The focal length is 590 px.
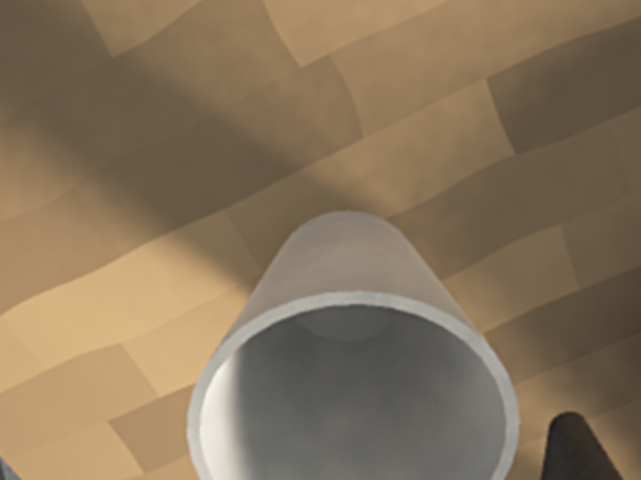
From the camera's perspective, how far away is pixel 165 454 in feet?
0.83

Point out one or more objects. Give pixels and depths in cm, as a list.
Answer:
- cup (352,399): 19.7 cm

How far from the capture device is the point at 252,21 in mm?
189

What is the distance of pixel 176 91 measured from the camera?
19.7cm

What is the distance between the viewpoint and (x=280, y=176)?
20.7 cm

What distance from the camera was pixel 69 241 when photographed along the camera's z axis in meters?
0.22
